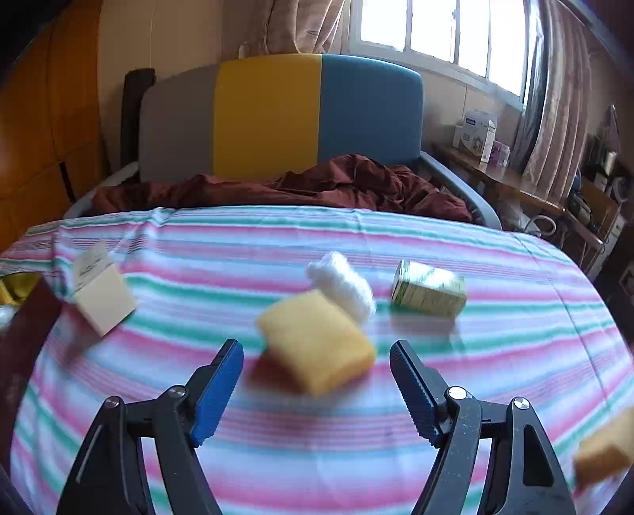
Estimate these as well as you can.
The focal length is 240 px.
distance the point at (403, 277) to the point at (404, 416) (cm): 11.9
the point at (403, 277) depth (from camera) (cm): 20.9
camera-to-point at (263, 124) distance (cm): 69.6
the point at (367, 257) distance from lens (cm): 27.2
